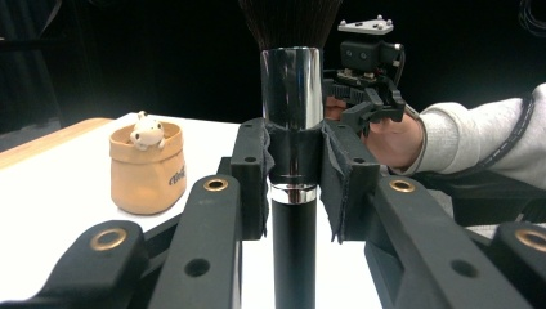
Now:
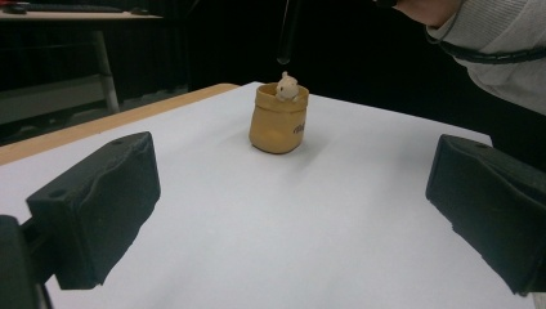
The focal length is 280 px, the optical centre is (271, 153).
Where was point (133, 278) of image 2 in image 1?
out of view
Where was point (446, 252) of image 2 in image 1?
out of view
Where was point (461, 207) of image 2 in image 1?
on the gripper
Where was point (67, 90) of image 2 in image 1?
out of view
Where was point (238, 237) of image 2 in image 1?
out of view
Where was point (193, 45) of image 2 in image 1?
[57, 71]
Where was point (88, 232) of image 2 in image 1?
on the gripper
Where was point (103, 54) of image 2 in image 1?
out of view
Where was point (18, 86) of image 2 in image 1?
out of view
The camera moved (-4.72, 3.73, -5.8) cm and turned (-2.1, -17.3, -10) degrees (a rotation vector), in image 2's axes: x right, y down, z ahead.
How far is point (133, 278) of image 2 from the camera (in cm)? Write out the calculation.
In image 1: out of view, so can't triangulate
Estimated depth ≈ 19.7 cm
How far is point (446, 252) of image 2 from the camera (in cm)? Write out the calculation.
In image 1: out of view, so can't triangulate
Estimated depth ≈ 23.8 cm
